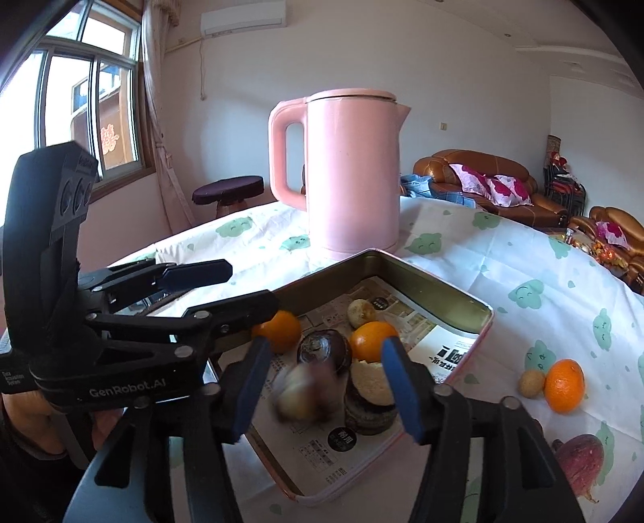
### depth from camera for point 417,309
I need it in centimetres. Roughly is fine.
24

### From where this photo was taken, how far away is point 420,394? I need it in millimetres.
72

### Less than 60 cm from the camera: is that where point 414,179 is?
no

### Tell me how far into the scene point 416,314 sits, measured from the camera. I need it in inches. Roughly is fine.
9

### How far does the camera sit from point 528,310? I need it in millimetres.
225

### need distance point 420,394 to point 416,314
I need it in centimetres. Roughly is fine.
18

